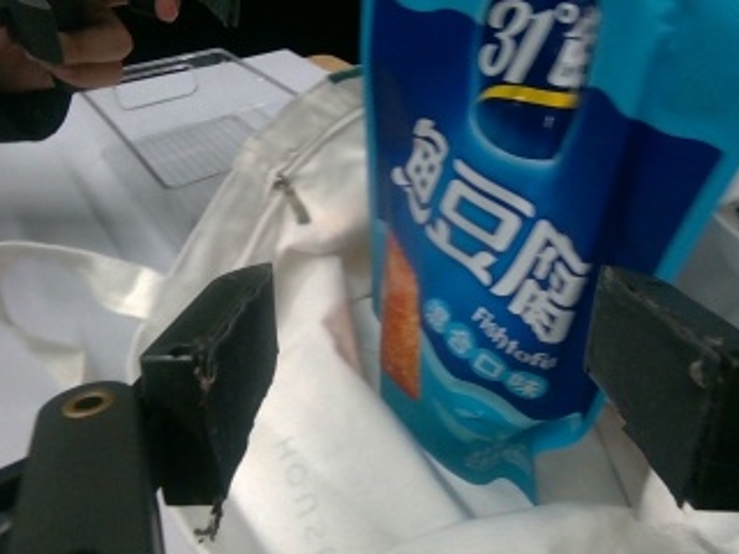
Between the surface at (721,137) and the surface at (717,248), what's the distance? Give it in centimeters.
Approximately 5.2 centimeters
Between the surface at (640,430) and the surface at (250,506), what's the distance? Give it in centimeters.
Approximately 16.7 centimeters
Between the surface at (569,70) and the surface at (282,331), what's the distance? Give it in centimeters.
Approximately 17.9 centimeters
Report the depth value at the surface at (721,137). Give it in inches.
Approximately 4.2 inches
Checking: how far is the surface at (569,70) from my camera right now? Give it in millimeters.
Approximately 151 millimeters
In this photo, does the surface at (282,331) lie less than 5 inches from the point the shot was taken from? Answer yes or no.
No
